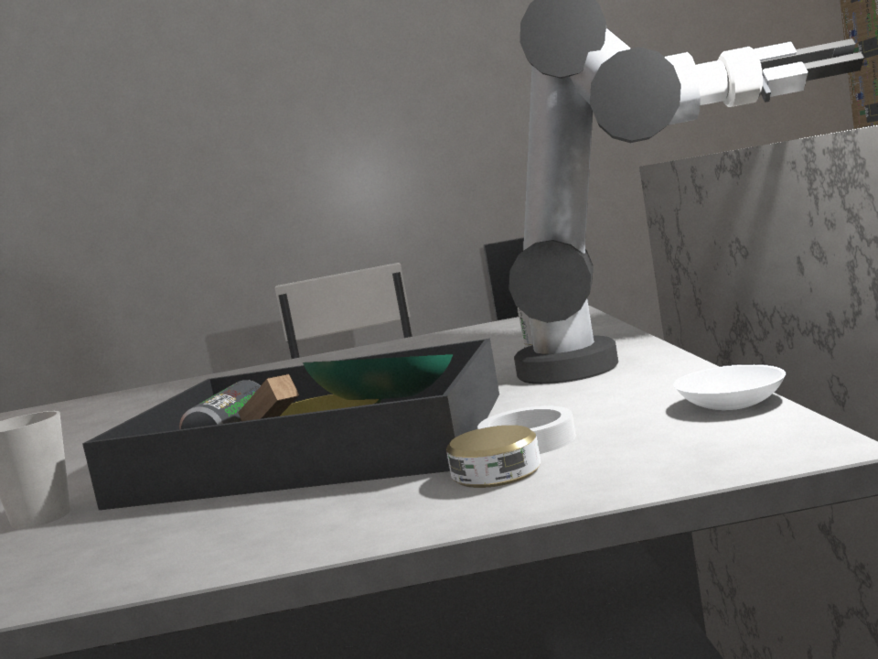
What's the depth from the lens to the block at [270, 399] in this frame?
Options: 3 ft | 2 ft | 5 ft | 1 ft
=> 3 ft
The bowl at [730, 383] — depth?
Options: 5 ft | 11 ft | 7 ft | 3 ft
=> 3 ft
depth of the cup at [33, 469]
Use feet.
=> 3 ft
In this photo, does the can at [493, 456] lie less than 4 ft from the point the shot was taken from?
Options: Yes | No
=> Yes
